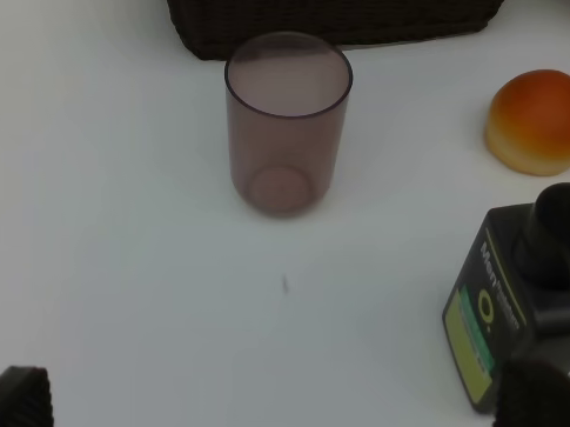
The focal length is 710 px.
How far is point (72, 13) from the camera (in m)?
0.55
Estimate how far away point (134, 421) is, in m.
0.35
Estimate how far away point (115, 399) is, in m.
0.36
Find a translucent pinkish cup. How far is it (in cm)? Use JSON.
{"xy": [289, 119], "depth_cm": 35.3}
